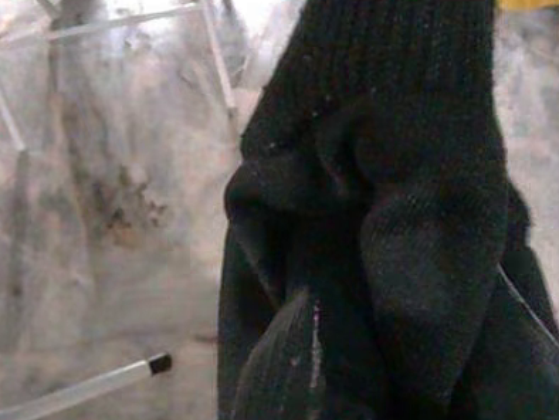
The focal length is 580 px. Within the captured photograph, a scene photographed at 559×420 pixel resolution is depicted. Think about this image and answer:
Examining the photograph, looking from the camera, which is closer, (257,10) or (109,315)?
(109,315)

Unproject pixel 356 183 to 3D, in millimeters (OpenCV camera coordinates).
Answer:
(10, -3, 70)

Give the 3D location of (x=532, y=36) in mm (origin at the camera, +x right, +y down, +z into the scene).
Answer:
(473, -326, 1017)

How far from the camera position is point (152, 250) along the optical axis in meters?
0.928

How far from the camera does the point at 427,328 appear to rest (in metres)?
0.059

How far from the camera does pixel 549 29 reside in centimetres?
101.6

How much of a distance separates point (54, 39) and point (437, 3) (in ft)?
4.377

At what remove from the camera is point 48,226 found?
994mm

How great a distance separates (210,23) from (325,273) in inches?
38.33

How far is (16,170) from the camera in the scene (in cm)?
107.5

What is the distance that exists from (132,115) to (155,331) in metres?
0.433

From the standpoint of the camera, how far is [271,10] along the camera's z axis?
1.187 meters

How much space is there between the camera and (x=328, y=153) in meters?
0.069

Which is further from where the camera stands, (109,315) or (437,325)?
(109,315)

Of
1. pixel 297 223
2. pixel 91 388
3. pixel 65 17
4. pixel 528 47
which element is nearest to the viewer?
pixel 297 223

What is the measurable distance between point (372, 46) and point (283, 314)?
0.033m

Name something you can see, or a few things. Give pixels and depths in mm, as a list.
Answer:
- black garment (392, 263): 61 mm

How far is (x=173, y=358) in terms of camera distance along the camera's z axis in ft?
2.712
